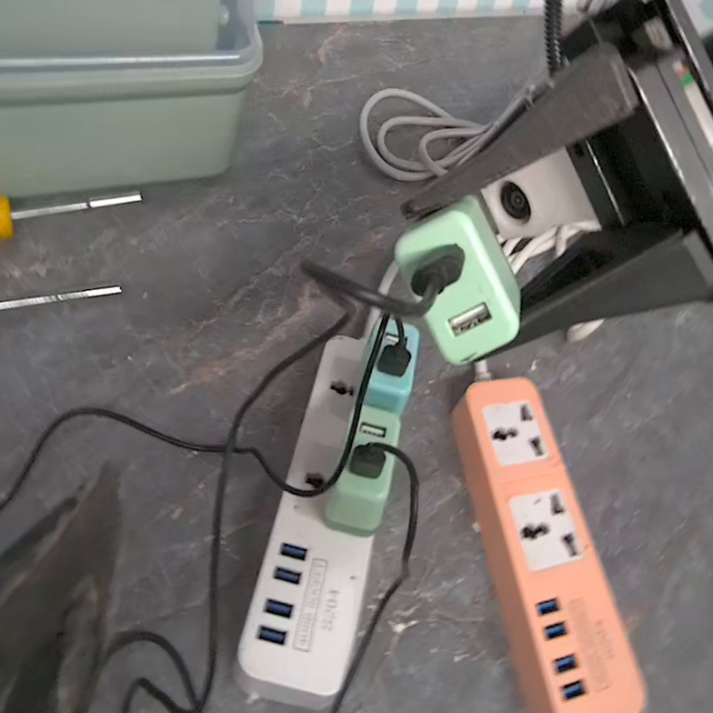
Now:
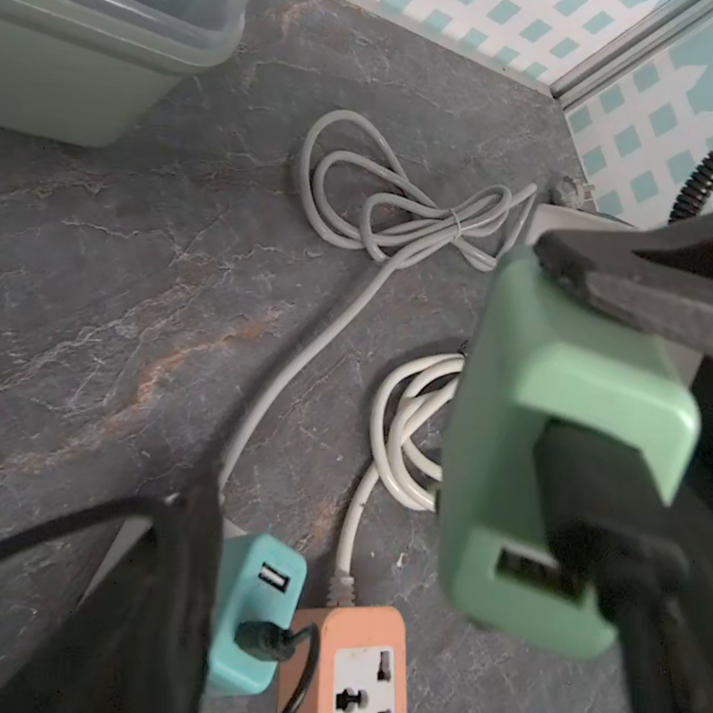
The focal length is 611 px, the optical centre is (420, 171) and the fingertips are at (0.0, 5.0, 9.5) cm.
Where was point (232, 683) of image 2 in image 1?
[386, 392]
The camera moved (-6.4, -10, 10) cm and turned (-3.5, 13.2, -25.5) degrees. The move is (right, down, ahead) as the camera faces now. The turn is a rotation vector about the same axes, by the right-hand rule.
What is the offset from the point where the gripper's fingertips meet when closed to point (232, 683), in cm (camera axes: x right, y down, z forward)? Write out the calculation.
Match in image 1: (386, 392)
Lens distortion: small
Without the rotation = (386, 392) rotated by (3.5, -13.2, 25.5) degrees = (158, 294)
Parallax in y = 294 - 683 = -389 px
Pixels from centre = 294 - 171 = 123 px
Depth = (focal length · move down - pixels from centre · move ahead) / parallax = (611 · (-10) - 123 · 10) / (-389) = (-6110 - 1230) / (-389) = -7340 / (-389) = 18.9 cm
Right of the camera ≈ -5.9 cm
Down from the camera ≈ 14.9 cm
From the fingertips = (right, down, depth) - fingertips = (-5.9, 14.9, 18.9) - (0.0, 5.0, 9.5) = (-5.9, 9.9, 9.4) cm
Is that point where the fingertips would close? no
